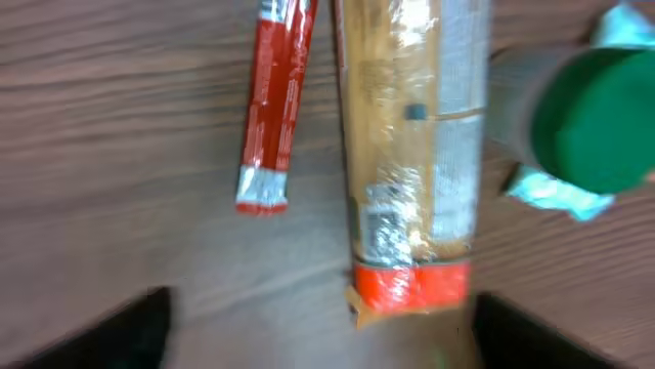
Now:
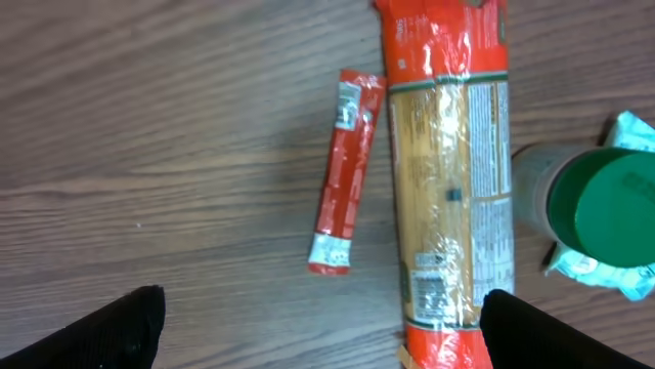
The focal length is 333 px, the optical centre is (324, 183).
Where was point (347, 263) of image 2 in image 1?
[284, 201]
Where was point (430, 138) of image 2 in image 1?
[388, 34]
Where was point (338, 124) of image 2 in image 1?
[263, 14]
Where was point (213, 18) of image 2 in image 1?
out of view
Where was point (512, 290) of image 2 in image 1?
[473, 220]
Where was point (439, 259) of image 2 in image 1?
[394, 191]
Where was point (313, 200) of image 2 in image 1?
[236, 123]
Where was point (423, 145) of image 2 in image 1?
[378, 43]
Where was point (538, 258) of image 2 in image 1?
[497, 184]
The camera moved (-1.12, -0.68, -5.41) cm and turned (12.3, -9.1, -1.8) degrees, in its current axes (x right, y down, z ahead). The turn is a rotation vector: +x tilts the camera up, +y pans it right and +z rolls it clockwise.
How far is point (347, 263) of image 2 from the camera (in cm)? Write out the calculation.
In image 1: (284, 201)
Lens distortion: small
With the camera's turn undone = (284, 201) rotated by (-12.3, 9.1, 1.8) degrees = (335, 274)
Disparity in x = 335 - 347 = -12 px
Pixels from centre = 335 - 324 = 11 px
Depth = (focal length * move right - pixels from centre * move ahead) / disparity = (333 * (-1.12) - 11 * (-5.41)) / (-12) = (-372.96 - (-59.51)) / (-12) = -313.45 / (-12) = 26.1 cm
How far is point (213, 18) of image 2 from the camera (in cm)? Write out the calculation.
In image 1: out of view, so can't triangulate
Depth by eye ~ 24.1 cm
